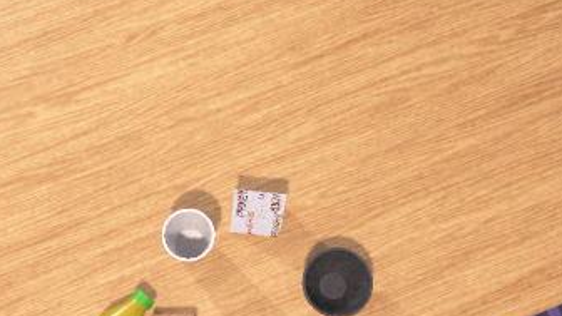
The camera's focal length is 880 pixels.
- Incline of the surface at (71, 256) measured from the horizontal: 0°
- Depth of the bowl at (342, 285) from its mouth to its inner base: 0.05 m
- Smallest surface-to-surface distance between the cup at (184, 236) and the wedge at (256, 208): 0.03 m
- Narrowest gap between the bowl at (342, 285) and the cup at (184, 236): 0.13 m
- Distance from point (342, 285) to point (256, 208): 0.16 m
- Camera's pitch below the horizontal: 76°
